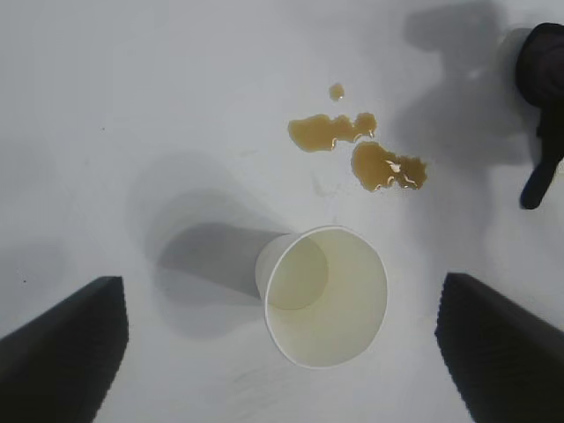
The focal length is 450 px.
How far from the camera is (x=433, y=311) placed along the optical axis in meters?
0.33

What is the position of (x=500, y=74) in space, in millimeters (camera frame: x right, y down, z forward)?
(156, -91, 328)

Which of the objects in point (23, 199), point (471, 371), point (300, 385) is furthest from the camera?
point (300, 385)

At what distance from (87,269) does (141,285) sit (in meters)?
0.03

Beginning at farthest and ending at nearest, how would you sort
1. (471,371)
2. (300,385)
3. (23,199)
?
(300,385) → (23,199) → (471,371)

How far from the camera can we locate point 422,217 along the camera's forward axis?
1.061 feet

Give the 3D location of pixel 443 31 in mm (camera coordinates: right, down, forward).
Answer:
(110, -118, 317)

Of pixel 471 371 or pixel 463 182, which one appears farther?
pixel 463 182

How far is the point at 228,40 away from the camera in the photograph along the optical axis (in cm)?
28.1

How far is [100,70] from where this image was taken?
26.3 cm

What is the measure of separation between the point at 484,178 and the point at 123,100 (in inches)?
9.90

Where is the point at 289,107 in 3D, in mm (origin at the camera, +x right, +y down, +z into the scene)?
(3, -61, 295)

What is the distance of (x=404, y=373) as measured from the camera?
1.087 ft

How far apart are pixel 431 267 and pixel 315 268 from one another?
0.09 m

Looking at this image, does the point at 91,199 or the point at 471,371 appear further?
the point at 91,199

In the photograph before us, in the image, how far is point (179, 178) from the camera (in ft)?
0.93

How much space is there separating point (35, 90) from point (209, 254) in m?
0.14

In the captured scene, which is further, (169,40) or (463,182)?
(463,182)

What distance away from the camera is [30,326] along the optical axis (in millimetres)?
91

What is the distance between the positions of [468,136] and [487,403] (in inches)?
10.17

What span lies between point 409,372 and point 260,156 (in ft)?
0.63

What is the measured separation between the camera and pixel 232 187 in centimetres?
29.1

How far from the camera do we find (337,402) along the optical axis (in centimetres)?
32.0
